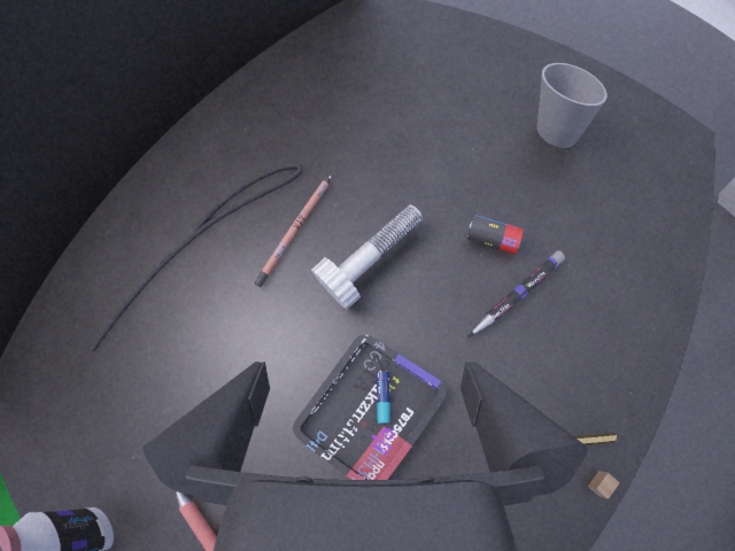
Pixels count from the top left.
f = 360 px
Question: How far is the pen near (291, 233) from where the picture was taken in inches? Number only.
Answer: 14.4

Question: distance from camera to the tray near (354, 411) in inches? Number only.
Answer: 11.5

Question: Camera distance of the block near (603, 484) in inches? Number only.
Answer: 8.7

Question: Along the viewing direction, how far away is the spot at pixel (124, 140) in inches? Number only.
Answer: 17.1

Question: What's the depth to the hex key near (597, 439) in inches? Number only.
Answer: 9.7

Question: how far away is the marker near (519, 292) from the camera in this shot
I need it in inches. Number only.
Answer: 12.1

